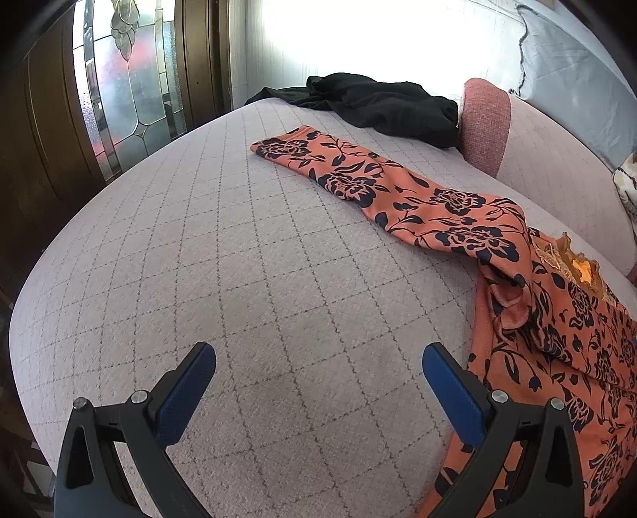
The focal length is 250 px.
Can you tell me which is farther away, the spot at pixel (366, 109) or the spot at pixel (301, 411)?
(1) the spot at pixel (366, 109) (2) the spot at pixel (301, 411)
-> (1) the spot at pixel (366, 109)
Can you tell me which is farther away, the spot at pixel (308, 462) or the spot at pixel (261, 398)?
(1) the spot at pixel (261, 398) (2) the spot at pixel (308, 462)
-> (1) the spot at pixel (261, 398)
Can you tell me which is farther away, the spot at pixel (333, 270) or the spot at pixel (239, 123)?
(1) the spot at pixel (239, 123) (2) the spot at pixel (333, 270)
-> (1) the spot at pixel (239, 123)
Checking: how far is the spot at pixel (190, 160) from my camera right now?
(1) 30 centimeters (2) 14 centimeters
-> (1) 30 centimeters
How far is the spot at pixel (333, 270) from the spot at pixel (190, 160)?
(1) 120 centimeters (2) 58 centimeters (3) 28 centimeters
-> (3) 28 centimeters
